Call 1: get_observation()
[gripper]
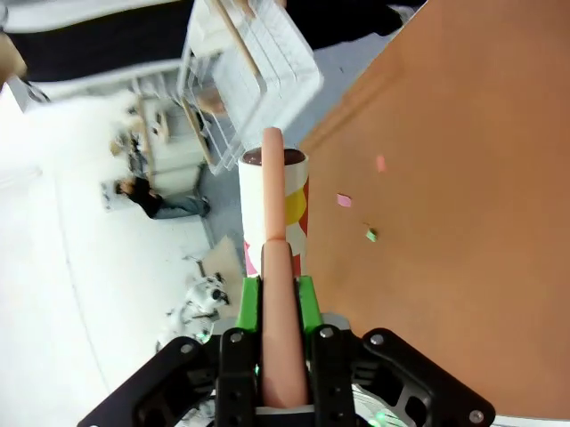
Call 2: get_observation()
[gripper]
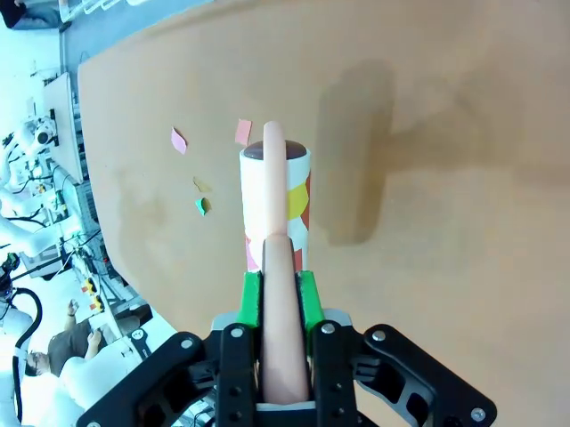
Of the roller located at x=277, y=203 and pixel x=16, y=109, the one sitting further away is pixel x=16, y=109.
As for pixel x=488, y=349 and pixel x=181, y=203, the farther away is pixel x=181, y=203.
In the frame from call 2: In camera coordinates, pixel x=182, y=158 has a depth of 16.1 in.
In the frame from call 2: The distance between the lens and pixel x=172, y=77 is 14.7 in.
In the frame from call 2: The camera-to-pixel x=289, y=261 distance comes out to 6.1 in.
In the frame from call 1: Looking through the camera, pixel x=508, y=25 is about 9.8 in away.
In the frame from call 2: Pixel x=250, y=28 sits 10.5 in from the camera.
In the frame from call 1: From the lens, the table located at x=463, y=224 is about 15.4 in away.
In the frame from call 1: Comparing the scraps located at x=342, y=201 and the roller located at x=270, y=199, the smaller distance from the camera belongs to the roller.
